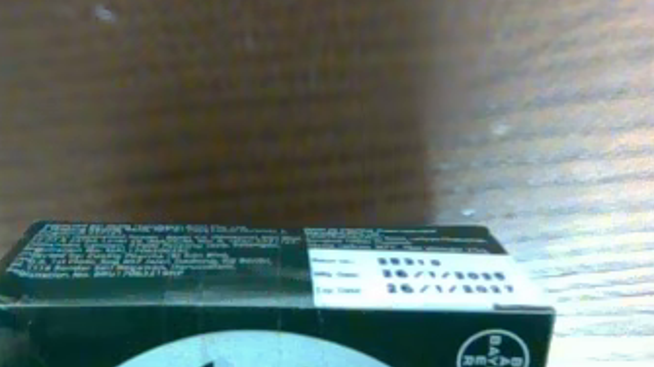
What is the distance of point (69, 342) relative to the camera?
0.206 feet

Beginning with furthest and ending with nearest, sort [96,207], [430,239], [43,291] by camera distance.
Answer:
[96,207] > [430,239] > [43,291]

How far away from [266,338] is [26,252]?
0.03 meters

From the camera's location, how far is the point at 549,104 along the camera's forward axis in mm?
107

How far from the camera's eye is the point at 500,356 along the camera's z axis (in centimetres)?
7.0

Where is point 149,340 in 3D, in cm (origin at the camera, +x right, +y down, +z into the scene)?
(-1.9, 1.6, 6.4)

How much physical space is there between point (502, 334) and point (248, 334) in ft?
0.09

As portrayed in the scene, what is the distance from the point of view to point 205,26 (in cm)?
9.7

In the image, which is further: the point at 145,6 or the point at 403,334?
the point at 145,6

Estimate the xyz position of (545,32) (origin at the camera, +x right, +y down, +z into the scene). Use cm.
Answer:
(3.3, -2.3, 10.3)

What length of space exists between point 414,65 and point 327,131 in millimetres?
17

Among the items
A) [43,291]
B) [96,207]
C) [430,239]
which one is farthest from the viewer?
[96,207]

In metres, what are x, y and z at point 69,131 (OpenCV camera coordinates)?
(-0.042, -0.009, 0.100)

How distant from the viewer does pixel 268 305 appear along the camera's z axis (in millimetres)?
65

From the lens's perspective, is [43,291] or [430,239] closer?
[43,291]

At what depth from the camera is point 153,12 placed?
9.5 centimetres

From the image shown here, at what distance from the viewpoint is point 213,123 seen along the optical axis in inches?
4.01

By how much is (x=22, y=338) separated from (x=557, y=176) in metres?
0.09

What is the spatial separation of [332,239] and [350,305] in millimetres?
17

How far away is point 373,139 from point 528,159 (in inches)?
1.02

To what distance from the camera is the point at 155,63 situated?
0.321ft

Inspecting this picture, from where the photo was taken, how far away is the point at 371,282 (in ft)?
0.23
